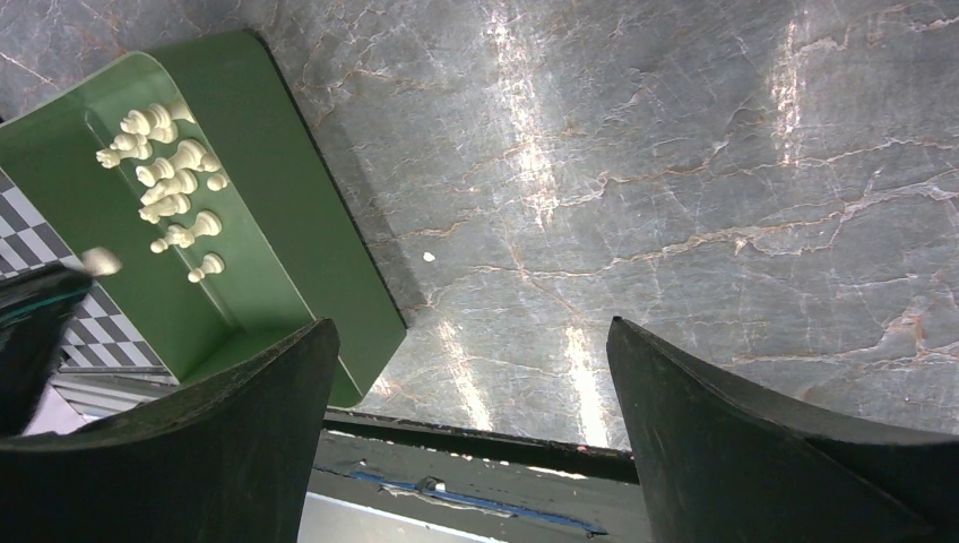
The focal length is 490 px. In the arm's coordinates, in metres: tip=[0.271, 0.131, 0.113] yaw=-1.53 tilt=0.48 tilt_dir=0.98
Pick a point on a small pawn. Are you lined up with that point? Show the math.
Small pawn: pixel (181, 183)
Spot straight below the gripper: (558, 193)
Gap right in the picture ~ -0.242 m
Gap up in the picture ~ -0.031 m (as if seen from straight overhead; perspective puts the point's pixel above the landing spot)
Picture right, in the arm's axes = (cos(yaw), sin(yaw)) = (cos(-1.53), sin(-1.53)) = (0.041, -0.999)
Picture up, in the arm's axes = (-sin(yaw), cos(yaw)) = (0.999, 0.041)
Move = gap right * picture right + gap up * picture up = -0.242 * (0.041, -0.999) + (-0.031) * (0.999, 0.041) = (-0.041, 0.240) m
Target = tip + move = (0.271, 0.131) + (-0.041, 0.240) = (0.230, 0.371) m
Distance to move = sqrt((-0.041)**2 + 0.240**2) = 0.243 m
Lined up (within 0.02 m)? 0.243 >= 0.02, so no
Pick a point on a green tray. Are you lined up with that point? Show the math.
Green tray: pixel (301, 277)
Spot straight below the gripper: (558, 193)
Gap right in the picture ~ -0.116 m
Gap up in the picture ~ -0.044 m
Picture right, in the arm's axes = (cos(yaw), sin(yaw)) = (cos(-1.53), sin(-1.53)) = (0.041, -0.999)
Picture up, in the arm's axes = (-sin(yaw), cos(yaw)) = (0.999, 0.041)
Move = gap right * picture right + gap up * picture up = -0.116 * (0.041, -0.999) + (-0.044) * (0.999, 0.041) = (-0.049, 0.114) m
Target = tip + move = (0.271, 0.131) + (-0.049, 0.114) = (0.222, 0.245) m
Distance to move = sqrt((-0.049)**2 + 0.114**2) = 0.124 m
Lined up (within 0.02 m)? 0.124 >= 0.02, so no
